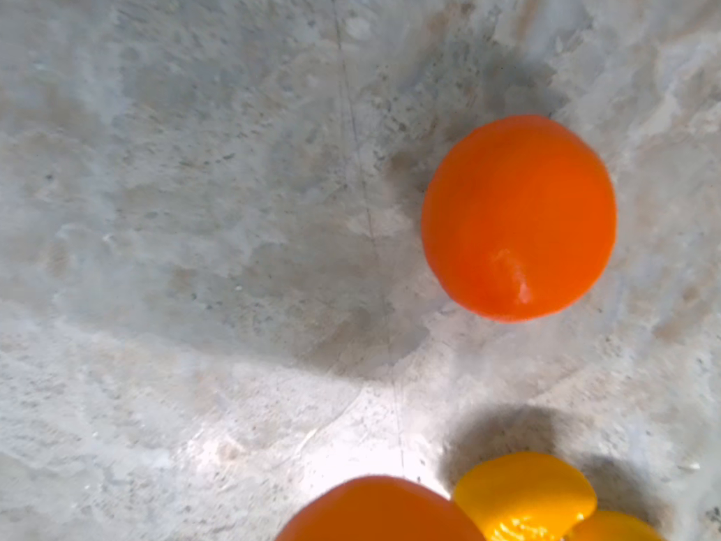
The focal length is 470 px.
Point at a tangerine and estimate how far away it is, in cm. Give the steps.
Location: (518, 197)
Edge pixels: (423, 242), (613, 194)
Size in the image = sqrt((613 - 423)**2 + (242 - 194)**2) = 196 px
True size ~ 4.1 cm
Distance = focal length * true size / size in the image = 470 * 4.1 / 196 = 9.8 cm
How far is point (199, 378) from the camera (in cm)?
13.5
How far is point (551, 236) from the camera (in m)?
0.10
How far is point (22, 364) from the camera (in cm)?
13.4
